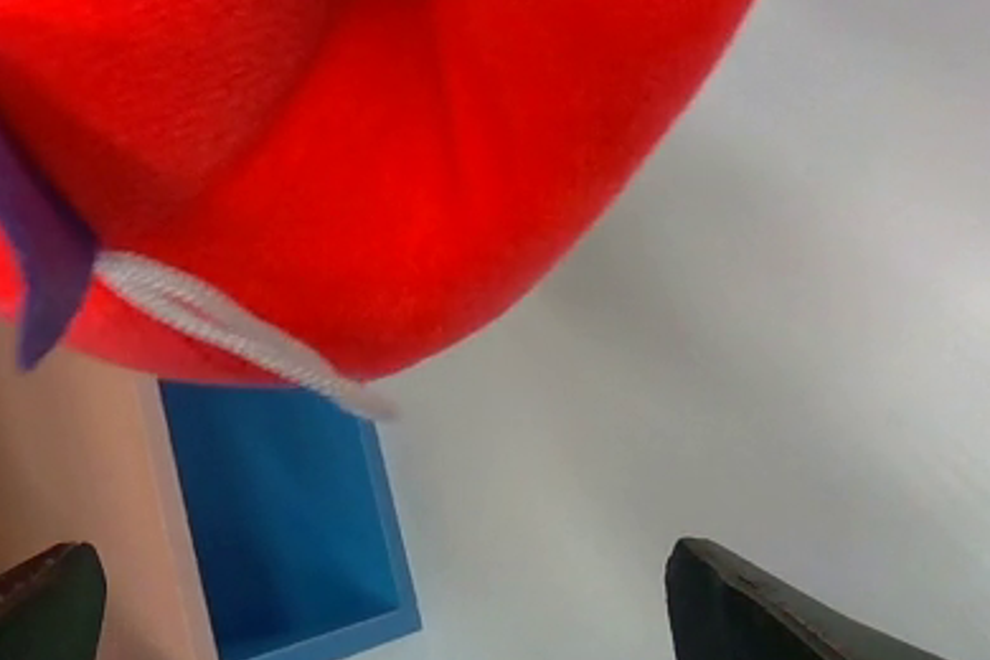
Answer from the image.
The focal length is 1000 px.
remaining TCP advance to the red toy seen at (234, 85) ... 1.2 centimetres.
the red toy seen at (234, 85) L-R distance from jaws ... Left 1.5 centimetres.
